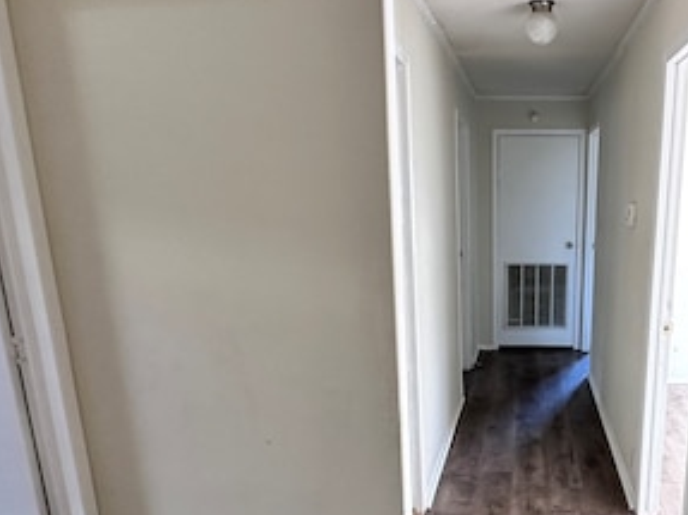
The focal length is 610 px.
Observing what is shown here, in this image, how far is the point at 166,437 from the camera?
6.94ft

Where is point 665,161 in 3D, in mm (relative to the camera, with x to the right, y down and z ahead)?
(1238, -381, 2210)

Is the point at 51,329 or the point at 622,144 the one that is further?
the point at 622,144

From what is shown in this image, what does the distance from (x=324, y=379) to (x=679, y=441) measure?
2505 mm

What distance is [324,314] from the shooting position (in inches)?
75.5

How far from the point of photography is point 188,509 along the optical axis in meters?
2.13

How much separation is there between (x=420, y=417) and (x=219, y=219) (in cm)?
129

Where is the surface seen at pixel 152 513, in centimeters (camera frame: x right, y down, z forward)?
(-60, 86, 217)

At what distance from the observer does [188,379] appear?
6.79 feet

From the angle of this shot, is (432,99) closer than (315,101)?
No

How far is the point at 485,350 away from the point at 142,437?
3810 millimetres

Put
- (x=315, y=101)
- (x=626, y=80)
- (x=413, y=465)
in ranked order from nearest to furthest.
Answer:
(x=315, y=101) → (x=413, y=465) → (x=626, y=80)

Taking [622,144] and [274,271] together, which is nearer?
[274,271]

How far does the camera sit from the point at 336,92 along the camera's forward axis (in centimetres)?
183

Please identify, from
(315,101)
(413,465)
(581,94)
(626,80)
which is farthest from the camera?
(581,94)

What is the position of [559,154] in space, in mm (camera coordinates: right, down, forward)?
(1892, -896, 5214)

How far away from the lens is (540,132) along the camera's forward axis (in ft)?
17.1

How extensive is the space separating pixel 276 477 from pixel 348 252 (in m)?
0.78

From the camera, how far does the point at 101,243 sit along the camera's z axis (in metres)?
2.07

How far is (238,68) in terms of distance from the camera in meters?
1.91

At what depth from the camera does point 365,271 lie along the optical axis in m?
1.86

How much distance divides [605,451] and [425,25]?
2.43 metres

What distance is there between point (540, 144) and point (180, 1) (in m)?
3.94
